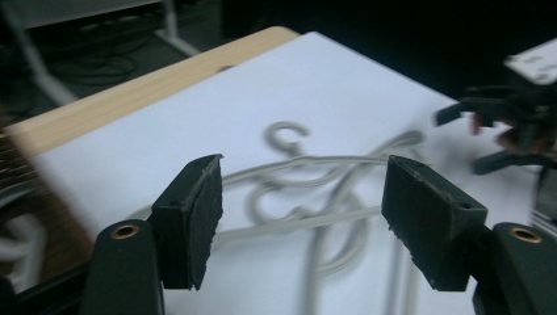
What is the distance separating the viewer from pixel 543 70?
0.307 m

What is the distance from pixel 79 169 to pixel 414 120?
497 mm

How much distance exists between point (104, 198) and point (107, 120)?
15.6 centimetres

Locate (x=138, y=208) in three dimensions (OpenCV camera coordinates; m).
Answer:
(-0.149, 0.055, 0.305)

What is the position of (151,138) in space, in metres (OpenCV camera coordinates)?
(-0.165, -0.024, 0.374)

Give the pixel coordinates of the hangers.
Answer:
(272, 135)

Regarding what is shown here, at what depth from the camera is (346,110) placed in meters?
0.478

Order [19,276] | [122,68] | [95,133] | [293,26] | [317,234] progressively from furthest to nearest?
[122,68] → [293,26] → [95,133] → [317,234] → [19,276]

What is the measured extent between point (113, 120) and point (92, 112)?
0.117ft

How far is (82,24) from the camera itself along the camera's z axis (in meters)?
1.720

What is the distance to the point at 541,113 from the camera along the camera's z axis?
0.322 metres

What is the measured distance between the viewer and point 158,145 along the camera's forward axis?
1.208 ft

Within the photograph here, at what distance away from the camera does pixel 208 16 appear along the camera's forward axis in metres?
2.113

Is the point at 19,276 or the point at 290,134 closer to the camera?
the point at 19,276

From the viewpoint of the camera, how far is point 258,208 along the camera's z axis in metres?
0.324

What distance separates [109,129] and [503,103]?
1.668ft

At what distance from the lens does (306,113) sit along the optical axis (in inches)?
18.07

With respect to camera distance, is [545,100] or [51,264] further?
[545,100]
